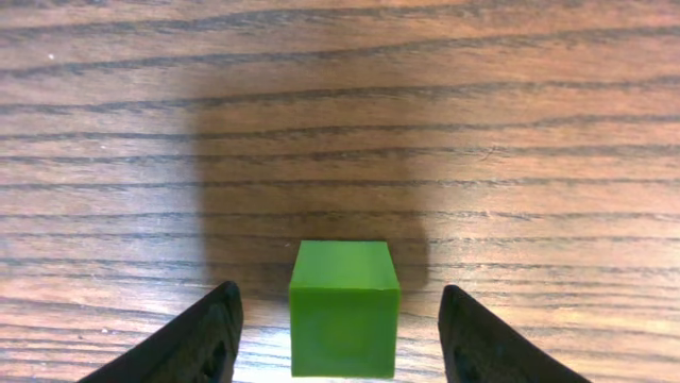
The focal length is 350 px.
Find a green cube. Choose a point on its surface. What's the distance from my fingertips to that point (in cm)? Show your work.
Where the fingertips would meet: at (339, 302), depth ≈ 9.9 cm
Green cube: at (345, 292), depth ≈ 8.2 cm
Ahead = object depth - fingertip depth = 8.2 - 9.9 = -1.7 cm
Right of the fingertips ≈ 0.1 cm
Down from the fingertips ≈ -0.8 cm
Straight-line distance = √(ahead² + right² + down²) = √((-1.7)² + 0.1² + (-0.8)²) = 1.9 cm
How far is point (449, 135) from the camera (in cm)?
10.4
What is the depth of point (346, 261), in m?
0.093
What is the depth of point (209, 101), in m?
0.101
